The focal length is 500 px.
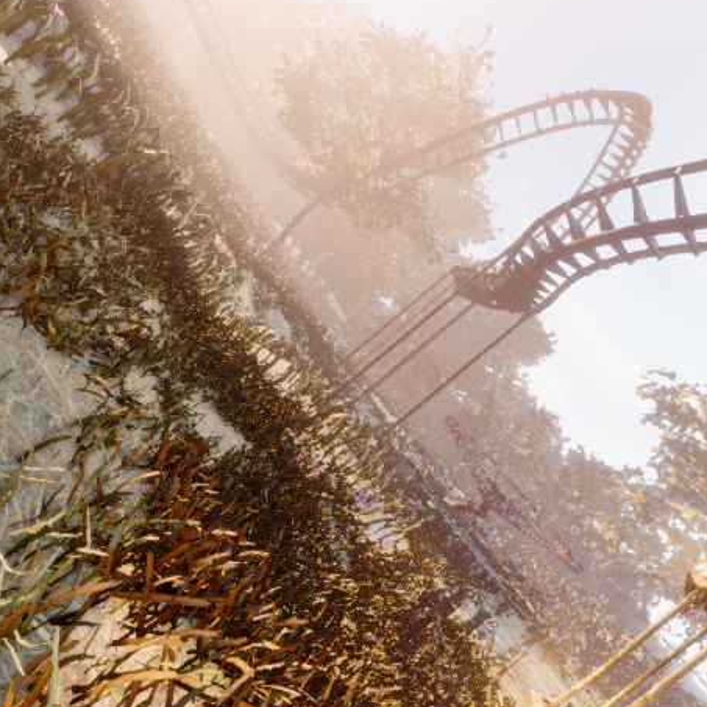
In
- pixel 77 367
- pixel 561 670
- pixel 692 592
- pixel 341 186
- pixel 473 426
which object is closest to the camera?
pixel 77 367

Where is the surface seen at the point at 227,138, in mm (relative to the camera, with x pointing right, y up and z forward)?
(-17041, 28880, 64133)

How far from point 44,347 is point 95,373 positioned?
0.60 metres

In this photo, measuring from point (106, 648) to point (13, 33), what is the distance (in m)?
10.5

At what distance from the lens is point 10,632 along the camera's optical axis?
1.73 metres

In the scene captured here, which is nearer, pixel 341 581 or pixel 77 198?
pixel 77 198

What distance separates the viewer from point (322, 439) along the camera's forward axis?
37.4 ft

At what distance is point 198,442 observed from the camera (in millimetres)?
4933

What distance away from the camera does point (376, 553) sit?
1185 centimetres

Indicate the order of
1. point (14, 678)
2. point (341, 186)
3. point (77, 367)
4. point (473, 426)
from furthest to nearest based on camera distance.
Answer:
1. point (473, 426)
2. point (341, 186)
3. point (77, 367)
4. point (14, 678)

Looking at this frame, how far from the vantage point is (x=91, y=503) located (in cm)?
261

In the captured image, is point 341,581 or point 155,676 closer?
point 155,676

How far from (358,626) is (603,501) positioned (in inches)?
3000

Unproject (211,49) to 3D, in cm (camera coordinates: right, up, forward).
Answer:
(-1297, 2766, 4302)

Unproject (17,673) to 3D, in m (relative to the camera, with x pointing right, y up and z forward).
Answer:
(-1.22, -1.15, 1.79)

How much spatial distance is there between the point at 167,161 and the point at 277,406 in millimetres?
5755

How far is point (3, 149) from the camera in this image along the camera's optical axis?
4.69 m

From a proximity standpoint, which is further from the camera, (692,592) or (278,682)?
(692,592)

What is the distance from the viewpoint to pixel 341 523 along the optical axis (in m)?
10.5

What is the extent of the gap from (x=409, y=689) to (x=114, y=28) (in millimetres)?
30084

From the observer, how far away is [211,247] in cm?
1864

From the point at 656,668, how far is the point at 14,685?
11.9m

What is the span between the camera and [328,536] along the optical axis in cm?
884
